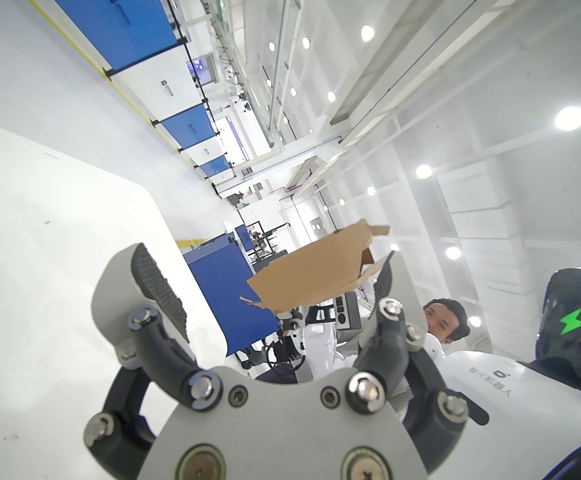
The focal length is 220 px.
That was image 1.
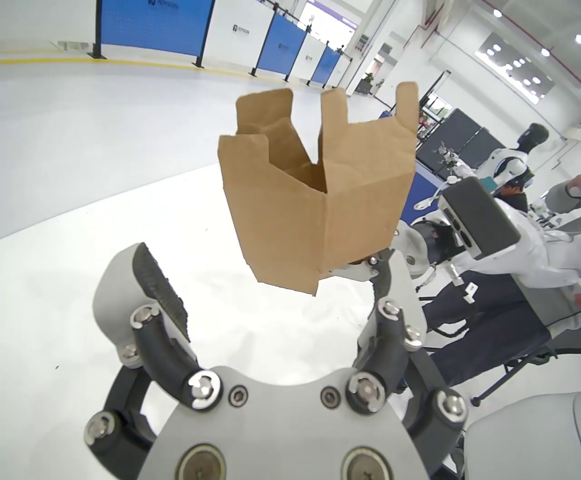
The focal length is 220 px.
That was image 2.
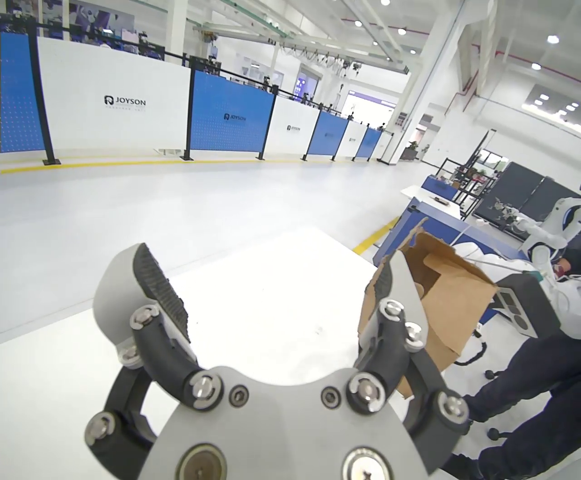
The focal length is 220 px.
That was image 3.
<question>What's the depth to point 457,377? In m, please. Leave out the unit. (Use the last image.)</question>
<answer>1.28</answer>
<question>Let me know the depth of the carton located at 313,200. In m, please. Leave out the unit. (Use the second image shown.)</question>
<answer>0.16</answer>
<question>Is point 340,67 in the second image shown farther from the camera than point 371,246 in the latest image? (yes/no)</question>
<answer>yes</answer>
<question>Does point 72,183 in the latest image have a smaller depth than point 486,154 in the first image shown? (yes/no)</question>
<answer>yes</answer>
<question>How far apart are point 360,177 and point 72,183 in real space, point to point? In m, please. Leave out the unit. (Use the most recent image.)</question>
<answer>4.87</answer>
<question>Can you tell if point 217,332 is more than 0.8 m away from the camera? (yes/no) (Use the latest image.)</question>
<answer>no</answer>
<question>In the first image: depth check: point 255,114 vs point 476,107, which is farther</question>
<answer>point 255,114</answer>
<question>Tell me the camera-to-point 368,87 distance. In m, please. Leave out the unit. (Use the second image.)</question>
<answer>6.28</answer>
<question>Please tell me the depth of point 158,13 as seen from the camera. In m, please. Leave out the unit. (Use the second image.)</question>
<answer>2.07</answer>
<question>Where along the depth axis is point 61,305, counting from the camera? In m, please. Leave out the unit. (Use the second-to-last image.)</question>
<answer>0.24</answer>
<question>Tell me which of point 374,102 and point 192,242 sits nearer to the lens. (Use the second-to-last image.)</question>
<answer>point 192,242</answer>
